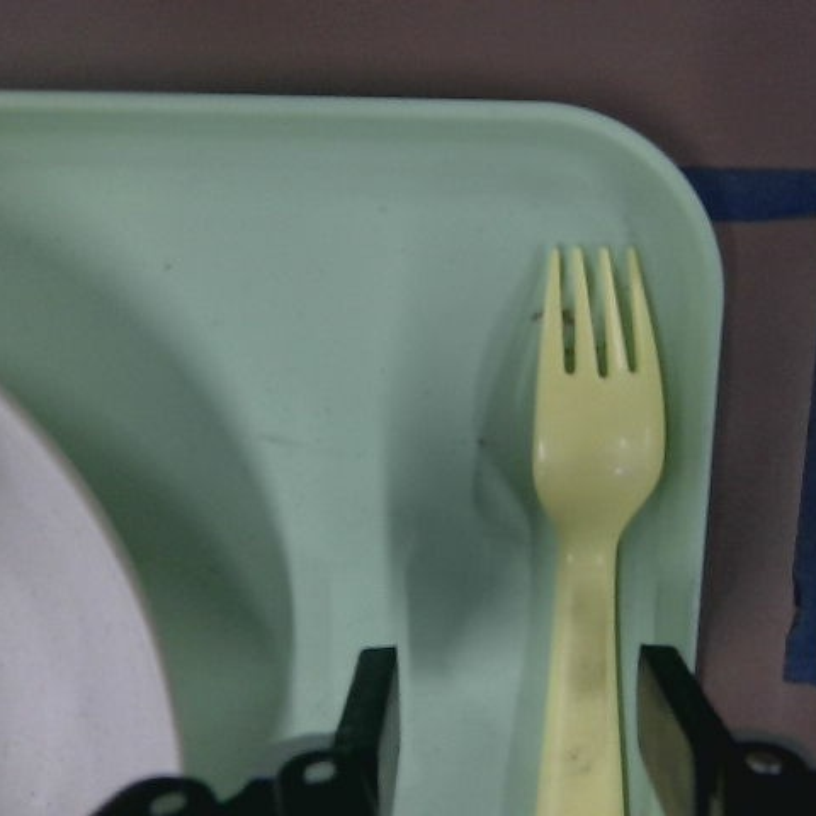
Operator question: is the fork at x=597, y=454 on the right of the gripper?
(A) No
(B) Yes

(B) Yes

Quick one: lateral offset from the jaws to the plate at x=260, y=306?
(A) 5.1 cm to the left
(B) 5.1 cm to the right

(A) 5.1 cm to the left

